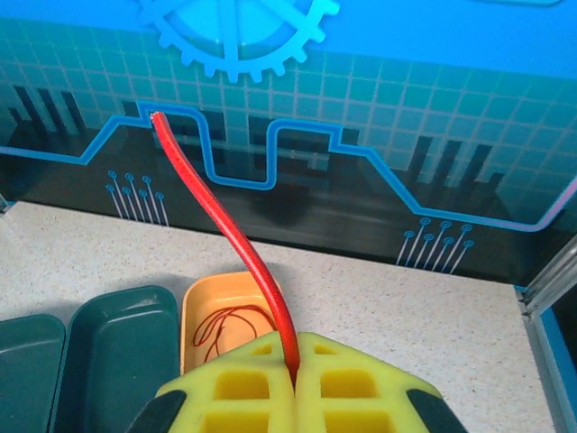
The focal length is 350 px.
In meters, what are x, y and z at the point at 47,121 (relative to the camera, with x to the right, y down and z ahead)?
(-0.440, -0.179, 0.634)

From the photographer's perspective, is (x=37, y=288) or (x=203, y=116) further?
(x=37, y=288)

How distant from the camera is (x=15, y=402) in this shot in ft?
1.71

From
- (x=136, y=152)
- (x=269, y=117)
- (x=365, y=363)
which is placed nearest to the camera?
(x=365, y=363)

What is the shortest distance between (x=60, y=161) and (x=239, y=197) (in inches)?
14.55

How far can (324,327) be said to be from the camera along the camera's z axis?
624mm

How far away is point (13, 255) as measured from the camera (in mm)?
708

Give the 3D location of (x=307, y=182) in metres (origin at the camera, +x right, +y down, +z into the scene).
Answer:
(0.032, -0.066, 0.626)

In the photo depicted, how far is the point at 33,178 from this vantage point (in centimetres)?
75.4

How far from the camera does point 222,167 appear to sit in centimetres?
63.7

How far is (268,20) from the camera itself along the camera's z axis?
45.0cm

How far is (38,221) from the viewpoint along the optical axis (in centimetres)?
77.3

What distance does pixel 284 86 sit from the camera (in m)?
0.51

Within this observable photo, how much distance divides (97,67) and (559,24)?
0.62 m

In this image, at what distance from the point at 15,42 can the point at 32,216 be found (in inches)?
15.54

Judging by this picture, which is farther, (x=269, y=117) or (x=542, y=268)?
(x=542, y=268)

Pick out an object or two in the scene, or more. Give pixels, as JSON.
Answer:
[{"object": "red cable", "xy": [243, 244]}]

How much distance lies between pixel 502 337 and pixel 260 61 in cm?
61.4
